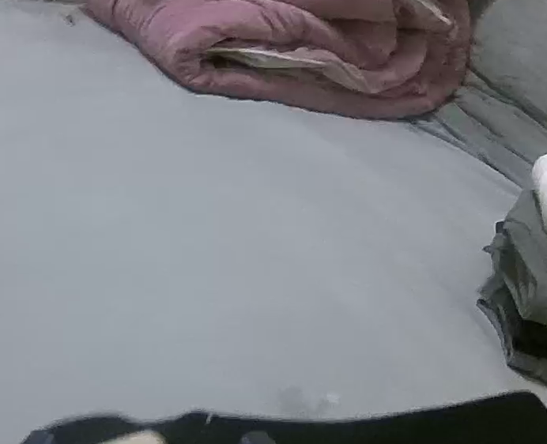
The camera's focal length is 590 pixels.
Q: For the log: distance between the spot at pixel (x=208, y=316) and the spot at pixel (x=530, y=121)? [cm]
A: 70.6
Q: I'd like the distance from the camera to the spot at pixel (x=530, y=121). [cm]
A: 82.2
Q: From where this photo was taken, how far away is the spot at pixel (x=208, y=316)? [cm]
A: 29.2
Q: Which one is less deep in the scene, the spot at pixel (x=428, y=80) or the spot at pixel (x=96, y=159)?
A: spot at pixel (x=96, y=159)
